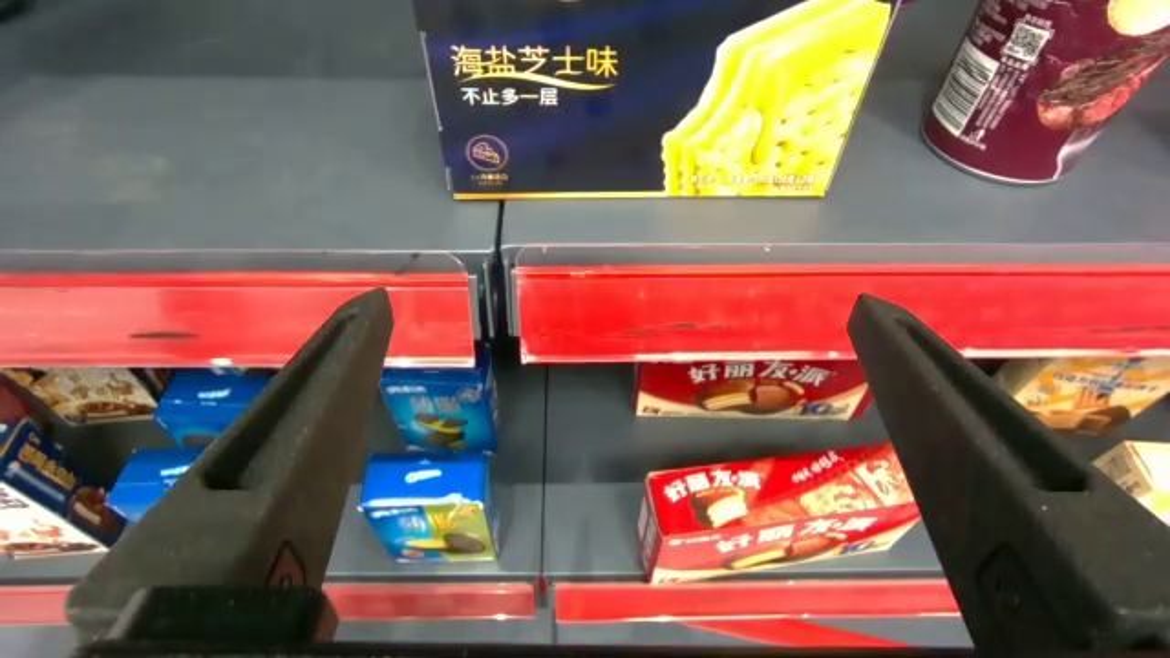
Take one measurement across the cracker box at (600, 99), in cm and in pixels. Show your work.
True size ~ 15.8 cm
Edges: (434, 99), (860, 99)
Size in the image = 860 - 434 = 426 px
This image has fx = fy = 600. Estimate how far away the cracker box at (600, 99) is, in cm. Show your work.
Depth = focal length * true size / size in the image = 600 * 15.8 / 426 = 22.3 cm
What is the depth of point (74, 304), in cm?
23.2
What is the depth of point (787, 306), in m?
0.252
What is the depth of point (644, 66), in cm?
21.4
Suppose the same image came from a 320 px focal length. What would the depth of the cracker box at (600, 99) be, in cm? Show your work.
Depth = focal length * true size / size in the image = 320 * 15.8 / 426 = 11.9 cm
